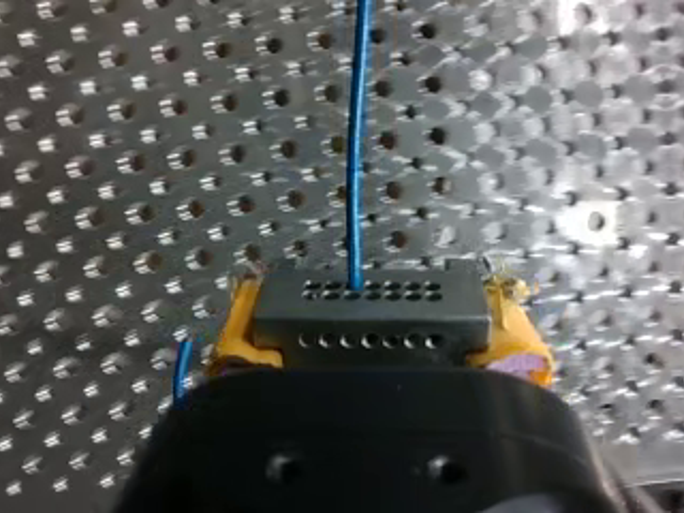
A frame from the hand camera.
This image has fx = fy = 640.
Estimate the true distance between the point at [302, 118] and the point at [642, 137]. Tell me briefly. Answer: The Euclidean distance from the point at [302, 118] to the point at [642, 137] measures 13.5 centimetres.
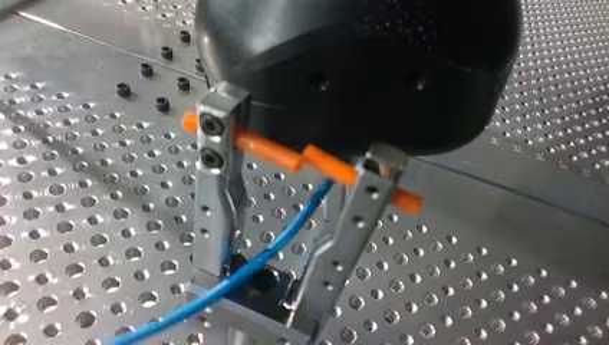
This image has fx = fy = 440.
Estimate the true distance between the point at [412, 279] and the point at [148, 157]. Tell me briefly. Answer: The Euclidean distance from the point at [412, 279] to the point at [148, 157] measures 18.1 centimetres.
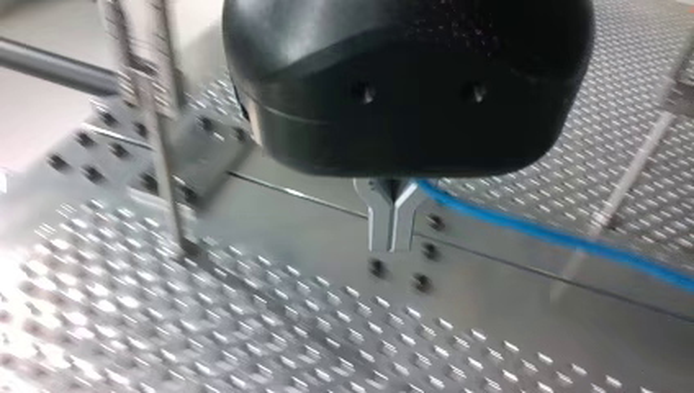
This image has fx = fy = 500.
Estimate the true distance between the point at [97, 216] and the point at [549, 220]. Tell me briefly. Answer: The Euclidean distance from the point at [97, 216] to the point at [549, 220] measures 32.8 centimetres.
